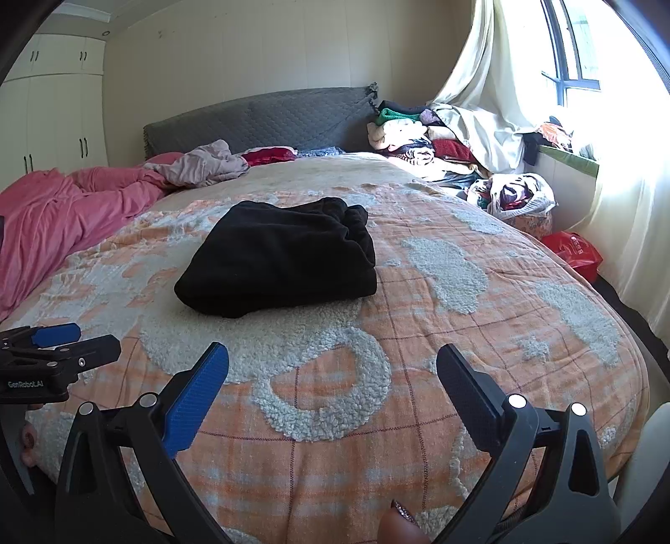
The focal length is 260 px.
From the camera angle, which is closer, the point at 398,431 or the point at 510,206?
the point at 398,431

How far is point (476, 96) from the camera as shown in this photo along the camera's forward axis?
56.46 inches

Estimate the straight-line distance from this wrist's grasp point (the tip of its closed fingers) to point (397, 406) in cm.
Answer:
6.8

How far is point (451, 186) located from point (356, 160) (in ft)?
2.253

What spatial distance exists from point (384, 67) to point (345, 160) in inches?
55.73

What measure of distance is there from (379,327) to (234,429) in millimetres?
143

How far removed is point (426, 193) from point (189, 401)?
2.262 ft

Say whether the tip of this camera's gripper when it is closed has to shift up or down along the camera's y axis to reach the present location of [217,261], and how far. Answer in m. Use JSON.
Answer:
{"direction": "up", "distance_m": 0.049}

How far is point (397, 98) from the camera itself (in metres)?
1.925

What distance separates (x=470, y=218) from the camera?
17.49 inches

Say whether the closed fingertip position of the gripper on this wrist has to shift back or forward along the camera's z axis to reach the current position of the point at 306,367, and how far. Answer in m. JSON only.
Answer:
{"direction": "forward", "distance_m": 0.055}

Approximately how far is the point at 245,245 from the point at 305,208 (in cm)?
13.8

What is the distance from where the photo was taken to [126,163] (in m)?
1.879

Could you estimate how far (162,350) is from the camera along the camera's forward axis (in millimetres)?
192

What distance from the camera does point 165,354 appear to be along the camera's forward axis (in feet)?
0.622

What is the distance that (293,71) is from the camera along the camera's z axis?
1765 millimetres

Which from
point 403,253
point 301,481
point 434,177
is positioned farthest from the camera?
point 434,177

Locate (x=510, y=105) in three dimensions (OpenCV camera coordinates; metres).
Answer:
(1.319, -1.256, 1.256)

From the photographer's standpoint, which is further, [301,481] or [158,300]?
[158,300]

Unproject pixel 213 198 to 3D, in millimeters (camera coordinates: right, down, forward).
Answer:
(-419, -265, 806)

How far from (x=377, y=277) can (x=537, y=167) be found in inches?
73.53

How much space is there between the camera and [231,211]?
13.88 inches

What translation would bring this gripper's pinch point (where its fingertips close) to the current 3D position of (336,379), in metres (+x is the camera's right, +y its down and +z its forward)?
(0.001, 0.039, 0.044)

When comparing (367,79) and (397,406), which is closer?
(397,406)

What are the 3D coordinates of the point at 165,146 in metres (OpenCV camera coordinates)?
(-1.525, -1.161, 1.760)

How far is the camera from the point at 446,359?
0.317ft

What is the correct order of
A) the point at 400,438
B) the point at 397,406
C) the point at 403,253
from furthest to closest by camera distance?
the point at 403,253 → the point at 397,406 → the point at 400,438
